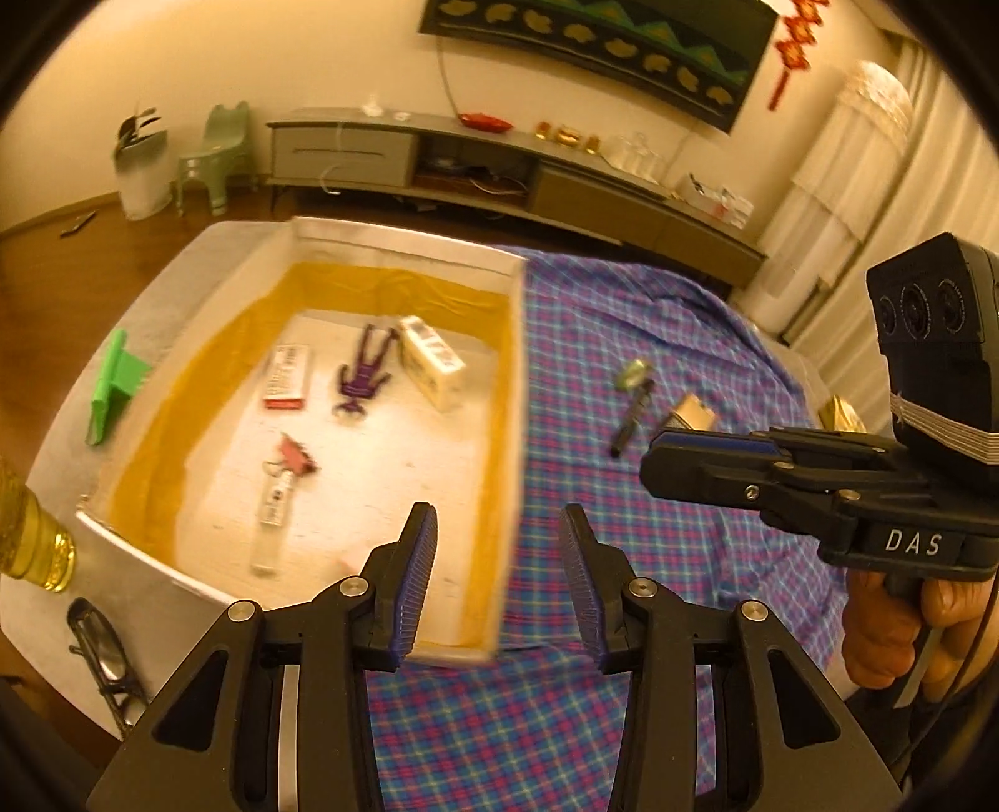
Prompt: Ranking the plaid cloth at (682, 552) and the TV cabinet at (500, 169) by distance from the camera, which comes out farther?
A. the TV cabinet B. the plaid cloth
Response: A.

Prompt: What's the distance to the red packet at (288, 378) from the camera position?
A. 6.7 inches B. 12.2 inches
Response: B.

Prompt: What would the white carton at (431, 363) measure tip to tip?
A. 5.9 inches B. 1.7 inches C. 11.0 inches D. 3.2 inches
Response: D.

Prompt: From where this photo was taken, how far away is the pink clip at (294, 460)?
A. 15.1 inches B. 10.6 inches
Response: B.

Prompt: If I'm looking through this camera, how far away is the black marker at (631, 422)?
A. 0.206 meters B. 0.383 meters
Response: B.

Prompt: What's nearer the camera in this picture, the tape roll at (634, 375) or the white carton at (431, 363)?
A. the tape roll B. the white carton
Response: B.

